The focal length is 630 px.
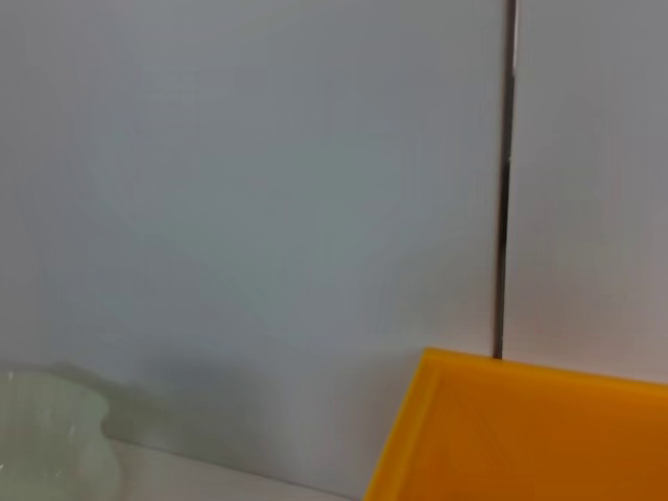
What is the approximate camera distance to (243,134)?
0.972 ft

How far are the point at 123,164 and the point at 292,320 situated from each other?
12.1 cm

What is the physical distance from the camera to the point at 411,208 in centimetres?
28.2

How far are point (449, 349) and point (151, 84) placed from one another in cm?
19.2

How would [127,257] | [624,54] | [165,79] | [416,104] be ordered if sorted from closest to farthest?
1. [624,54]
2. [416,104]
3. [165,79]
4. [127,257]

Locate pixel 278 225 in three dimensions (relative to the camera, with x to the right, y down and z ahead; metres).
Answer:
(-0.032, -0.013, 0.314)

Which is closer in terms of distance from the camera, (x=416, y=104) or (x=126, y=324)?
(x=416, y=104)

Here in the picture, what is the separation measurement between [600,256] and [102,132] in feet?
0.81

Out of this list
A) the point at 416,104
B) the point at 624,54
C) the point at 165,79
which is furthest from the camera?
the point at 165,79

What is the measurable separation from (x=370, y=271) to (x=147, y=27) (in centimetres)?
15.2

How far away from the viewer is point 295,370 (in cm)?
35.5

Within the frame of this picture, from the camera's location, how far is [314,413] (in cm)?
36.7

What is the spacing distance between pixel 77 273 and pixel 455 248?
23.6cm

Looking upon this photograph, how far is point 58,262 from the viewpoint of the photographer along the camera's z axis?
0.39 metres

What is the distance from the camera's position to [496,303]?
290 mm

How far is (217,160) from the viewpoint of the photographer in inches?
12.11

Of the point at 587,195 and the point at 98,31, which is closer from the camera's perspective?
the point at 587,195

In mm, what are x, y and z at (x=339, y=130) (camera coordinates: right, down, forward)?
(-1, -53, 278)

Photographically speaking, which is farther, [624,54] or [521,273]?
[521,273]

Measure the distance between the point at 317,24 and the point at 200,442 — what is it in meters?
0.28

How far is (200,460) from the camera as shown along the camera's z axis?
0.43 metres

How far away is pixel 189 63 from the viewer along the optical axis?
28.9 centimetres

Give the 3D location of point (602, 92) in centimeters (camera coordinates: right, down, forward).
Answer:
(9.5, -5.8, 23.3)
